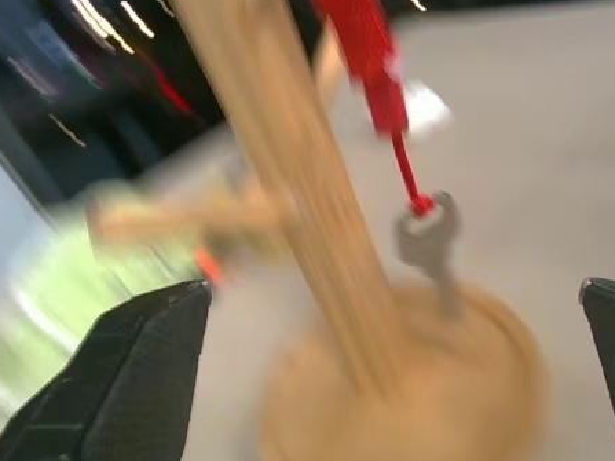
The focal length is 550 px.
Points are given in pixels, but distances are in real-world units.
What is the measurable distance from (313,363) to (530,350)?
0.11 metres

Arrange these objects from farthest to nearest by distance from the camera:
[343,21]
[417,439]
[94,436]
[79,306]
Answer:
1. [79,306]
2. [417,439]
3. [343,21]
4. [94,436]

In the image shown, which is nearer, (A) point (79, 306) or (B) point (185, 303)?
(B) point (185, 303)

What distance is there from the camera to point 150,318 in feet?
0.25

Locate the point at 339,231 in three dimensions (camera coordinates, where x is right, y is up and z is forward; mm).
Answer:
(12, -1, 196)

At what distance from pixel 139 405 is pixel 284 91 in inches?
4.70

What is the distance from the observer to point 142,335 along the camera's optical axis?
0.07 meters

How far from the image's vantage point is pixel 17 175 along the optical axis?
789 mm

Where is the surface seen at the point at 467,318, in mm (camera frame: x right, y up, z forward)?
(80, -44, 266)

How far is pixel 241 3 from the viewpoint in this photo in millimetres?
158

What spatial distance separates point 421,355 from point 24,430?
0.702 feet

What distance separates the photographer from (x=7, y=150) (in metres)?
0.80

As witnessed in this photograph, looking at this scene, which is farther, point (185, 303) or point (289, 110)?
point (289, 110)

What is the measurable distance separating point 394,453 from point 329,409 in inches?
1.66

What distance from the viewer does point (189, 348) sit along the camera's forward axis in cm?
9.0

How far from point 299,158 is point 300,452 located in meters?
0.14

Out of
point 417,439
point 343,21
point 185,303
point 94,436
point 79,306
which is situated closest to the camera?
point 94,436

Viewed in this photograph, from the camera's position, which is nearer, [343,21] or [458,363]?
[343,21]

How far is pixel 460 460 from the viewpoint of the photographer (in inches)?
8.09

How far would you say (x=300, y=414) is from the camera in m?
0.26

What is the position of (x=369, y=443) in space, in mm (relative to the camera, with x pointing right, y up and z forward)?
(27, -92, 227)

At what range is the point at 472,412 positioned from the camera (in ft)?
0.73

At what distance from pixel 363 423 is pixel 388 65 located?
156mm
